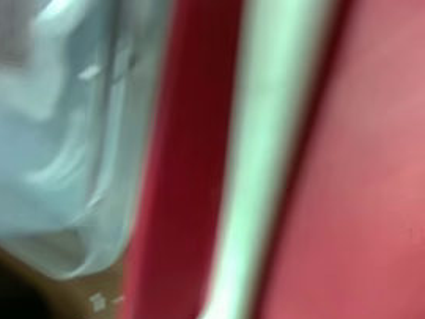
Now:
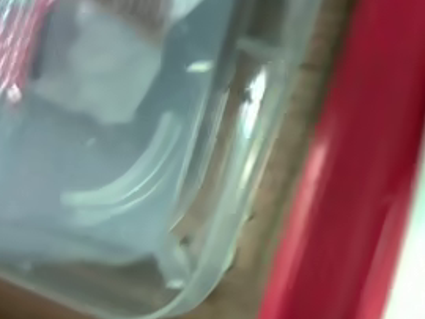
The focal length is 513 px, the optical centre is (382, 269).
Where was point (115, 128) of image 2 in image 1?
[41, 124]
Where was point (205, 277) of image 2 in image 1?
[111, 241]
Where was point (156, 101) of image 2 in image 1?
[67, 100]
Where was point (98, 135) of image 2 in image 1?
[35, 128]
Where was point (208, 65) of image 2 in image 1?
[94, 70]
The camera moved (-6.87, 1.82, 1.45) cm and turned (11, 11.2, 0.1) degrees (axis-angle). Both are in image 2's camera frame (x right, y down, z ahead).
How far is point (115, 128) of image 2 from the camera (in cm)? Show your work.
Match in image 1: (41, 124)
Lens distortion: small
With the camera's turn undone = (41, 124) rotated by (-11, -11.2, -0.1) degrees = (-110, 212)
Parallax in x = -110 − 115 = -225 px
Pixels from centre = -110 − 382 = -492 px
Depth = (focal length × move right − pixels from centre × move ahead) / parallax = (513 × (-6.87) − (-492) × 1.45) / (-225) = (-3524.31 − (-713.4)) / (-225) = -2810.91 / (-225) = 12.5 cm
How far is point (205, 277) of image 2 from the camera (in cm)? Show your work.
Match in image 1: (111, 241)
Lens distortion: small
With the camera's turn undone = (111, 241) rotated by (-11, -11.2, -0.1) degrees = (-37, 344)
Parallax in x = -37 − 205 = -242 px
Pixels from centre = -37 − 382 = -419 px
Depth = (focal length × move right − pixels from centre × move ahead) / parallax = (513 × (-6.87) − (-419) × 1.45) / (-242) = (-3524.31 − (-607.55)) / (-242) = -2916.76 / (-242) = 12.1 cm
